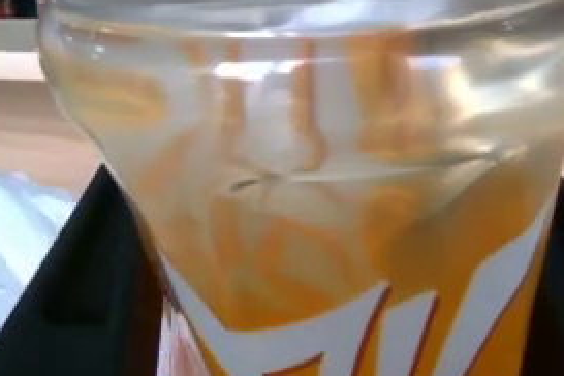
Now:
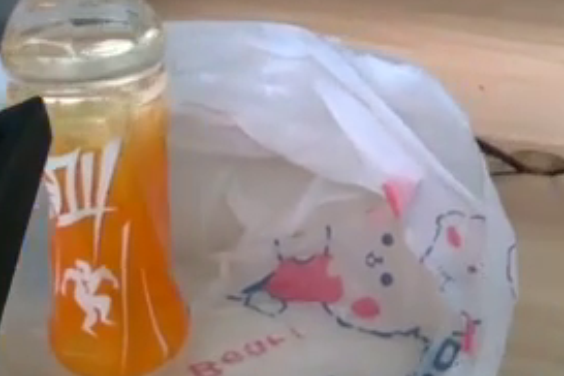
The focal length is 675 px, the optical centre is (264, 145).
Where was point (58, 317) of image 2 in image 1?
out of view
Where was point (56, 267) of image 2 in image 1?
out of view
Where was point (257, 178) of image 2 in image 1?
out of view
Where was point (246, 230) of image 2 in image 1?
out of view
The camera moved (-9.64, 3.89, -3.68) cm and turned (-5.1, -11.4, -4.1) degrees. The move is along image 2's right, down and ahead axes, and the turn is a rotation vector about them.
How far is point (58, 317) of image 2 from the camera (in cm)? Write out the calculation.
In image 1: out of view, so can't triangulate
Depth ~ 31.1 cm
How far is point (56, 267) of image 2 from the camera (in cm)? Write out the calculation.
In image 1: out of view, so can't triangulate
Depth ~ 29.8 cm
